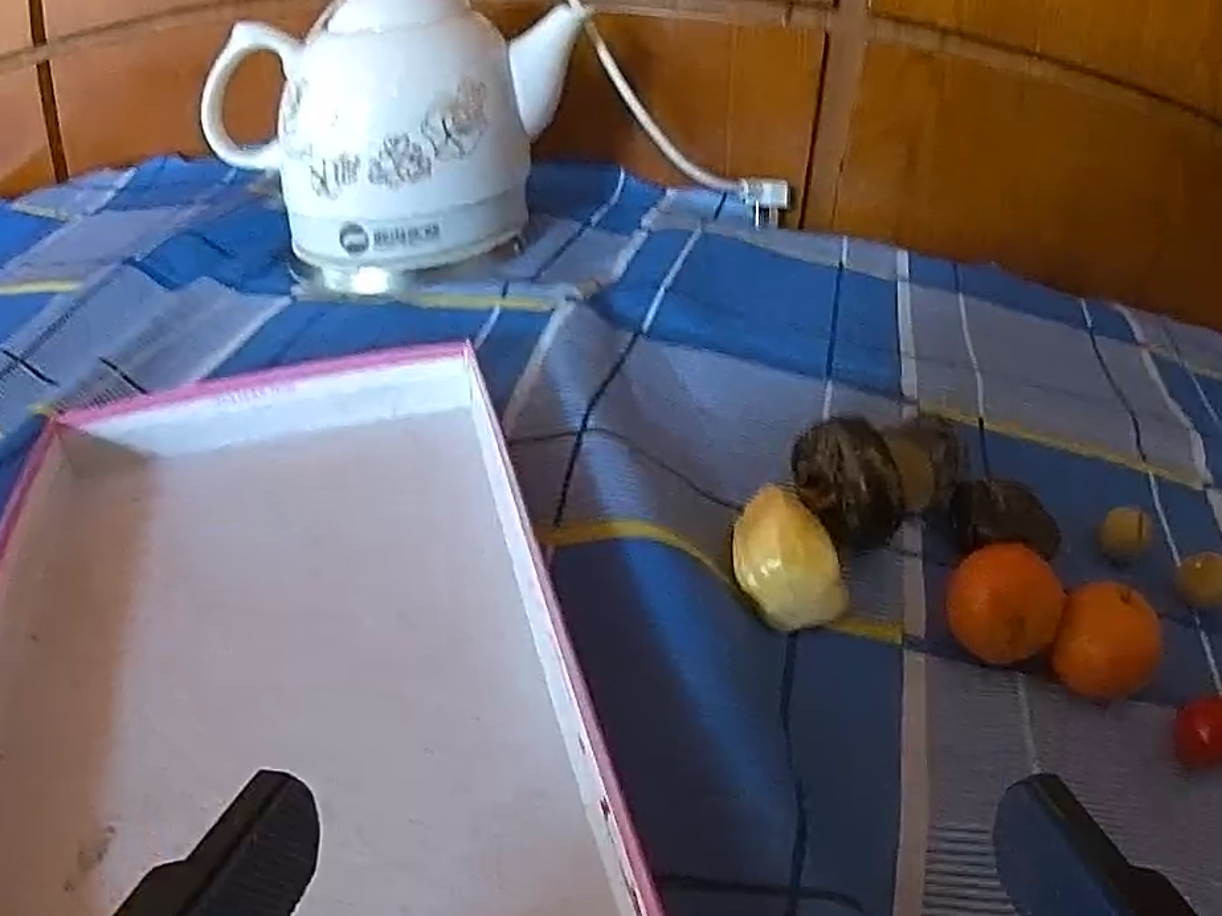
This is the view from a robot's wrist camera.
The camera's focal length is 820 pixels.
If you kept only the pixel columns with index below width / 2, would the white ceramic kettle still be visible? yes
In top-left-origin pixel coordinates, would checking whether the y of the white ceramic kettle is below the y of the yellow pear-like fruit located at (789, 567) numerically return true? yes
If I exchange the positions of the yellow pear-like fruit located at (789, 567) and the red tomato located at (1208, 728), which way does the red tomato located at (1208, 728) travel in this photo, right or left? left
If the robot pushed the white ceramic kettle sideways toward the yellow pear-like fruit located at (789, 567), would it push to the left or right, as seen by the camera? right
Measuring sideways from the red tomato located at (1208, 728), which edge of the frame, left or right, could a ruler reach only in the longest distance? left
